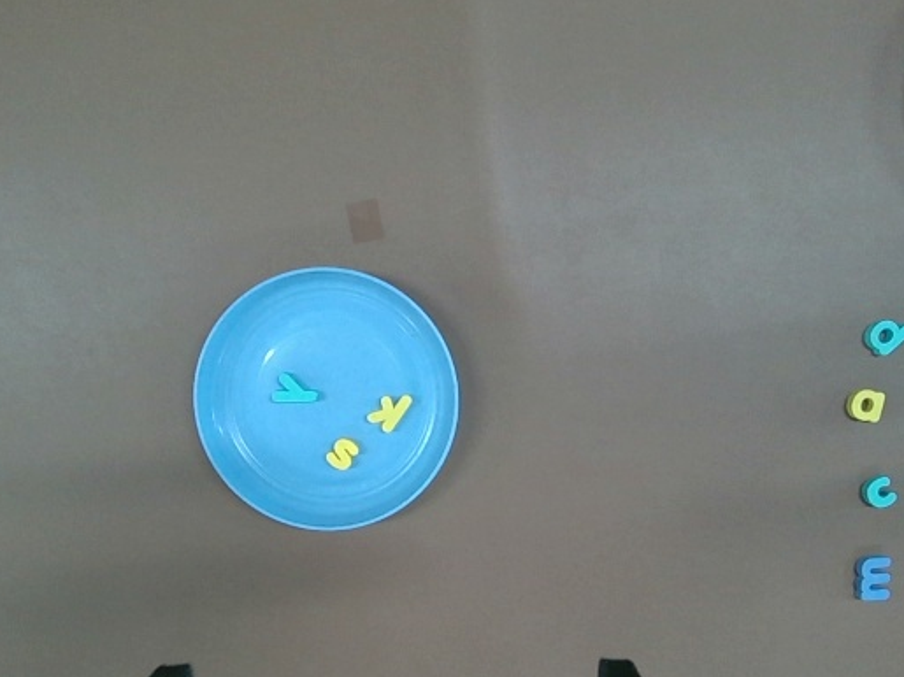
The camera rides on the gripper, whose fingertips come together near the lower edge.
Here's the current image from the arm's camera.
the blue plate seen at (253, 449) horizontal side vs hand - left
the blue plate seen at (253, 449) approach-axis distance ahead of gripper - 0.367 meters
